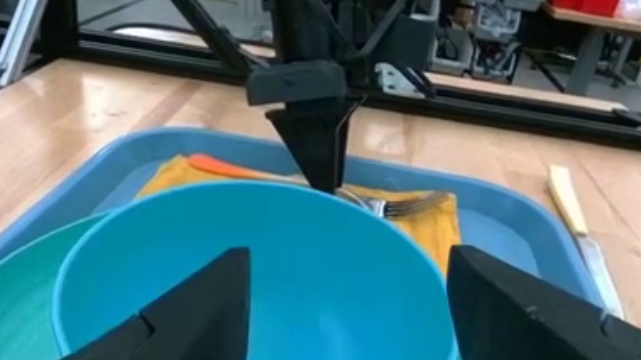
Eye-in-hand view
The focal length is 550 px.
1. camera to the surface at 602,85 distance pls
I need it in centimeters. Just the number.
373.8
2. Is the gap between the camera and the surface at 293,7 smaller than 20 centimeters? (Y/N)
N
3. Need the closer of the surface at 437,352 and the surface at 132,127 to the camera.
surface at 437,352
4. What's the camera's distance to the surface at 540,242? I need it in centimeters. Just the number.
40.6
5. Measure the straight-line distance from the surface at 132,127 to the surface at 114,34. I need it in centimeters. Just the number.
24.9
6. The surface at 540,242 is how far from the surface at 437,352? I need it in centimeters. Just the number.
23.4
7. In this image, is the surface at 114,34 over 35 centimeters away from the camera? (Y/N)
Y
